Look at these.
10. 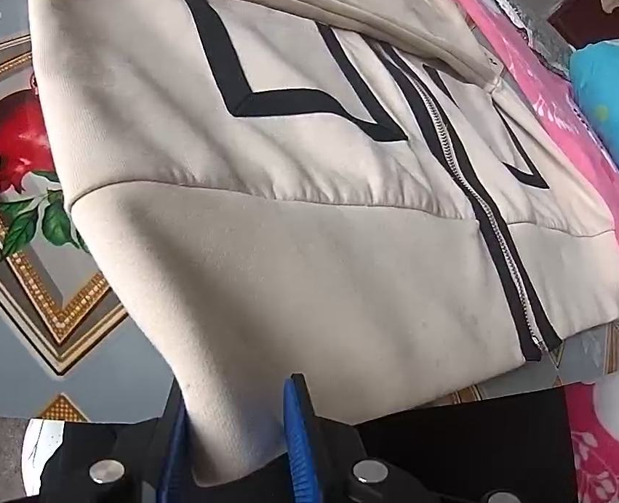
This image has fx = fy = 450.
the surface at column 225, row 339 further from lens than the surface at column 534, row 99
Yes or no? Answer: no
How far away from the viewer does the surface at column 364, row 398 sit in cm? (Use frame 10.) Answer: roughly 15.3 cm
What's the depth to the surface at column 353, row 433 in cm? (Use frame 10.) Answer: roughly 9.2 cm
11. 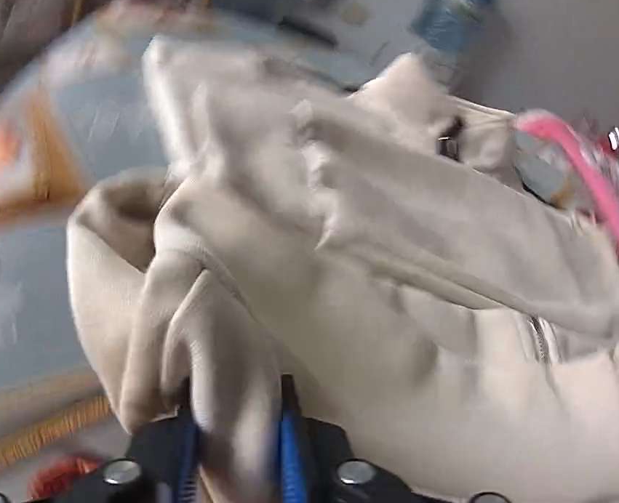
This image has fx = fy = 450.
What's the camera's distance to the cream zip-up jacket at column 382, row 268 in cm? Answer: roughly 22.5 cm
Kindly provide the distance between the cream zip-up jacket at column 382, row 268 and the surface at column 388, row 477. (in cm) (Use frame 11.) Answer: roughly 15.4 cm
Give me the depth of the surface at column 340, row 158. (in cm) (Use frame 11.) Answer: roughly 27.6 cm
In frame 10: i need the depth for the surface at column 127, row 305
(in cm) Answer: roughly 11.4 cm
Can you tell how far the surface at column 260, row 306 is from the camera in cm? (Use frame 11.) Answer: roughly 16.8 cm
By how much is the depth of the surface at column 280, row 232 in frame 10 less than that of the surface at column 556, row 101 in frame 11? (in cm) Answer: 187.6 cm
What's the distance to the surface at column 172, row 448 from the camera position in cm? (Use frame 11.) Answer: roughly 8.4 cm
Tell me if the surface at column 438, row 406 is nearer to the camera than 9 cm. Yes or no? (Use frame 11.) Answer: no
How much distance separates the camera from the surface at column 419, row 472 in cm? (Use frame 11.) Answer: roughly 15.8 cm
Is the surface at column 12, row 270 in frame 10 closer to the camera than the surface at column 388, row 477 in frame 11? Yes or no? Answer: no
